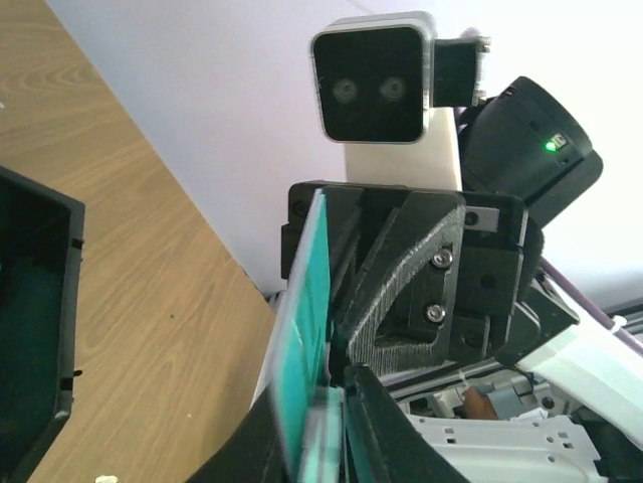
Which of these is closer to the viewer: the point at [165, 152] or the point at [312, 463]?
The point at [312, 463].

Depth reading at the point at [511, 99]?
Approximately 8.0 inches.

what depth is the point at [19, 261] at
Approximately 10.5 inches.

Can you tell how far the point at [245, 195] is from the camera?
Approximately 23.0 inches.

